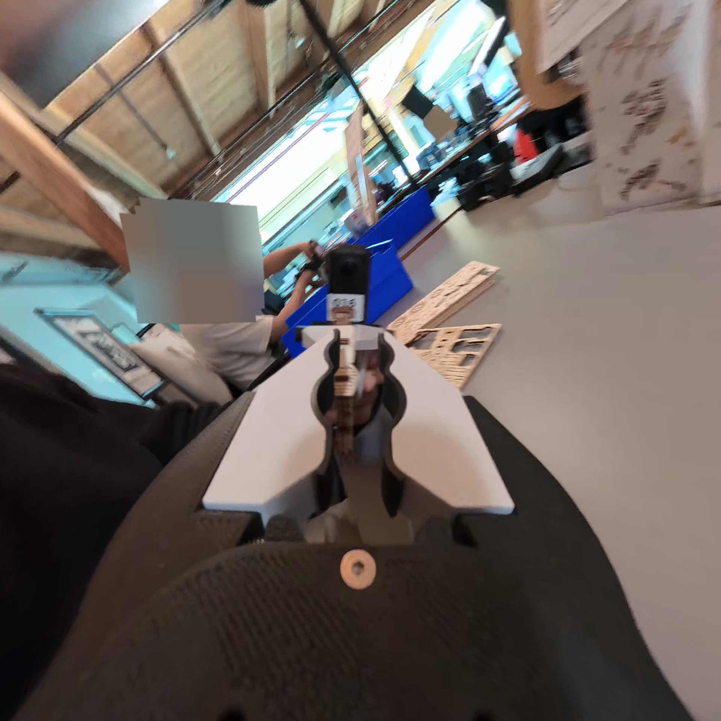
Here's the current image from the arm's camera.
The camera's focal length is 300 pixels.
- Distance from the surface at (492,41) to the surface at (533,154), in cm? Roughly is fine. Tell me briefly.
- roughly 91 centimetres
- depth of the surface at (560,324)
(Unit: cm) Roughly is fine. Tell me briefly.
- Maybe 26 centimetres.
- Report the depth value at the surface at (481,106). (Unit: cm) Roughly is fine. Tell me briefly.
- I'd say 224 centimetres.
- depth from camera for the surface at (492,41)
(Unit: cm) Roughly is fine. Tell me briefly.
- Estimated at 166 centimetres.
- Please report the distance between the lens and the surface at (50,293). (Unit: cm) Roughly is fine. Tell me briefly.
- It's 391 centimetres away.
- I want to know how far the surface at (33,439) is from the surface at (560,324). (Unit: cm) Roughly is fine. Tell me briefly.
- Approximately 45 centimetres.
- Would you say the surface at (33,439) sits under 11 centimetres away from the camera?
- No.
